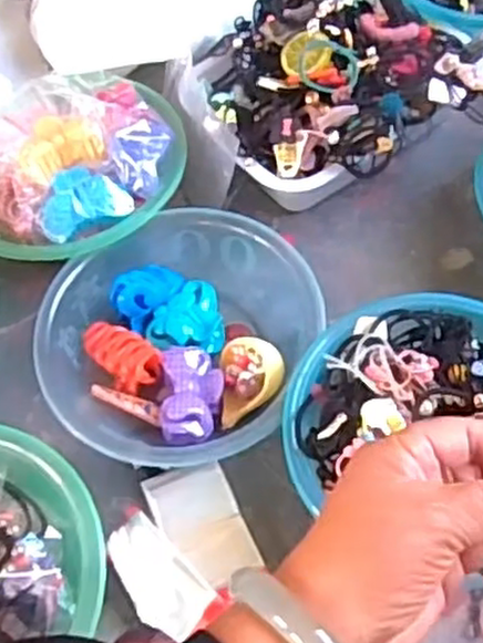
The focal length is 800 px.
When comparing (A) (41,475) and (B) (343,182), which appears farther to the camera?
(B) (343,182)

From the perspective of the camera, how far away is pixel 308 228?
80.3 cm

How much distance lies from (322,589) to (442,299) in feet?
1.29

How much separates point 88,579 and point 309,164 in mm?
405

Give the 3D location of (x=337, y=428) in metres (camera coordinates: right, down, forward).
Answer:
(0.071, 0.078, 0.598)

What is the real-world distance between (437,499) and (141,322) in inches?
17.18

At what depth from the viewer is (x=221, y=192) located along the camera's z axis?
0.77 metres

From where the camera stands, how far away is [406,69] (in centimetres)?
75.5

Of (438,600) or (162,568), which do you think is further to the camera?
(162,568)

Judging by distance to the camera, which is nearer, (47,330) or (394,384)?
(394,384)

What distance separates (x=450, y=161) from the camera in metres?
0.82

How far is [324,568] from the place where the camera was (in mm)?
317

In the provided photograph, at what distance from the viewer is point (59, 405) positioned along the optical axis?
0.66 m

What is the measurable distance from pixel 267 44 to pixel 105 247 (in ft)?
0.85

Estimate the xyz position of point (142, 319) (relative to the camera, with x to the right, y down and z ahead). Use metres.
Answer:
(-0.088, -0.003, 0.717)

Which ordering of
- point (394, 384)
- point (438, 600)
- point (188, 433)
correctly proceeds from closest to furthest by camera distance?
point (438, 600), point (394, 384), point (188, 433)

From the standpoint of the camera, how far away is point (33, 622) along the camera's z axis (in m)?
0.58

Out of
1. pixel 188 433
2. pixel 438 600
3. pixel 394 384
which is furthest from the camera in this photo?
pixel 188 433

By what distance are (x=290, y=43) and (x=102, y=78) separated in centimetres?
19.8

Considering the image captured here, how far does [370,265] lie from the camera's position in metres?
0.76

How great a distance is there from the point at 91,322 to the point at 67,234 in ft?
0.28

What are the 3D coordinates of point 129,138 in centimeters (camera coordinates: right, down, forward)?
(-10.6, -17.2, 74.1)

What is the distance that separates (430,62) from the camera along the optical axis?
756mm
